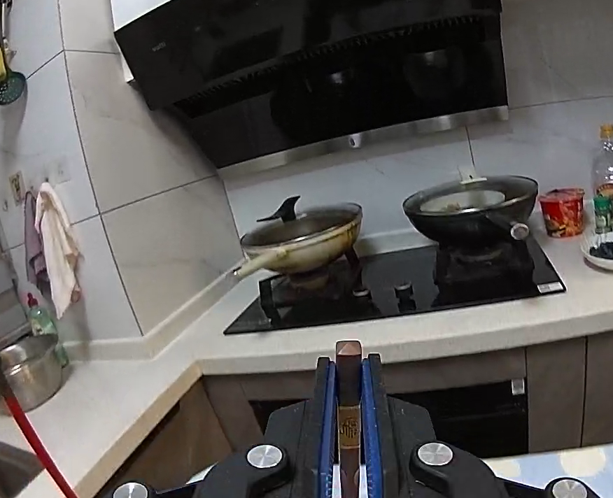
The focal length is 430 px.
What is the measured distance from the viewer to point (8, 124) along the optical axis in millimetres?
931

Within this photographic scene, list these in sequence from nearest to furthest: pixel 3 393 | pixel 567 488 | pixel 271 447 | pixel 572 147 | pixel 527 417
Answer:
pixel 567 488, pixel 271 447, pixel 3 393, pixel 527 417, pixel 572 147

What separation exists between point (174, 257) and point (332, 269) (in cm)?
42.7

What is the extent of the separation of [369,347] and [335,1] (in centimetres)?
71.3

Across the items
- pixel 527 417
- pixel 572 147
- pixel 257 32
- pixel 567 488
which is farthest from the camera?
pixel 572 147

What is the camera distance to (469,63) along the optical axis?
3.154 feet

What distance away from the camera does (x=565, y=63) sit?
1.002 m

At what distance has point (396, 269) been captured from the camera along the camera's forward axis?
1120 millimetres

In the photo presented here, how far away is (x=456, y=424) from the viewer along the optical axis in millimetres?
791

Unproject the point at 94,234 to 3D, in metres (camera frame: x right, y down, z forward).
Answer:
(-0.492, -0.036, 0.922)

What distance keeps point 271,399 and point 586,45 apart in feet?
4.172

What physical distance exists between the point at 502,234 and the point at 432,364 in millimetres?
342

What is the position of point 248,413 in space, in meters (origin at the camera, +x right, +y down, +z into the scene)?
(-0.138, 0.374, 0.939)

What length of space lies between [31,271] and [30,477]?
0.547m

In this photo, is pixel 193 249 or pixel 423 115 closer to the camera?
pixel 423 115

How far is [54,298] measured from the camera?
0.915m

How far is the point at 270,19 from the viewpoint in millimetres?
868

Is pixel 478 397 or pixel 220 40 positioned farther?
pixel 220 40

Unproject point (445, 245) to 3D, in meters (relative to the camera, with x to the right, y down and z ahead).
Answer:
(0.323, -0.010, 0.977)

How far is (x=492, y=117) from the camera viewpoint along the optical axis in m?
1.071

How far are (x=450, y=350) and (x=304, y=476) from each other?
71.7cm

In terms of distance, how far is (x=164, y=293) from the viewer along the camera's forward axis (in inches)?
42.29
